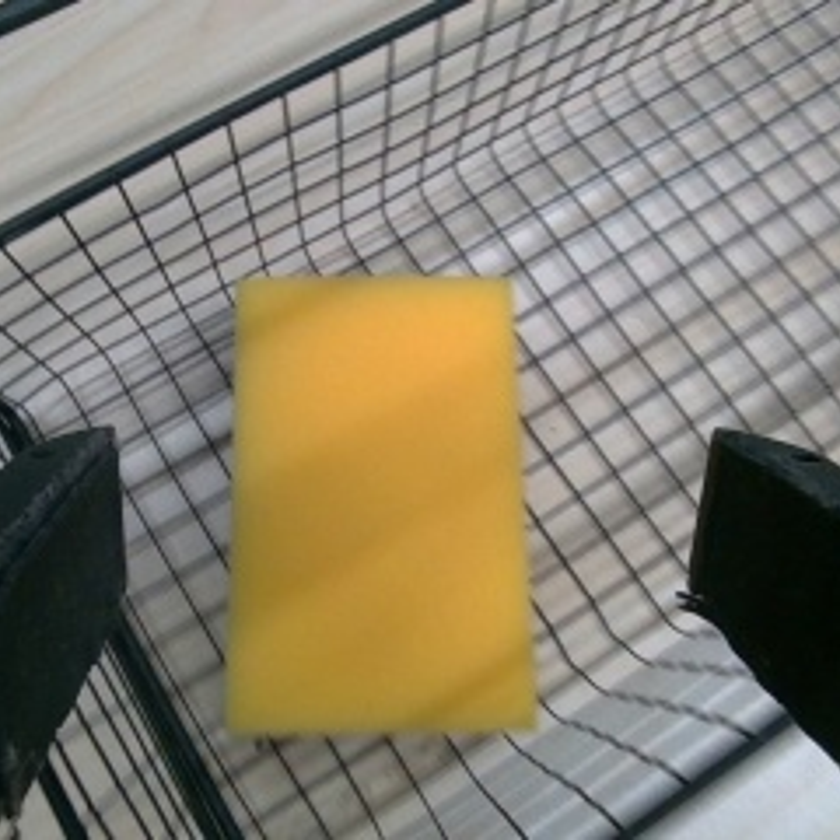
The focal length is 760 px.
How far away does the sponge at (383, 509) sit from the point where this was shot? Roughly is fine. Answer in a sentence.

The sponge at (383, 509) sits about 17 cm away.

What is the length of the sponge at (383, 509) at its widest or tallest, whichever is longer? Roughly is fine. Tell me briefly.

10 cm.

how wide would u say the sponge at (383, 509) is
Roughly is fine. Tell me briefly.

7 cm, roughly.

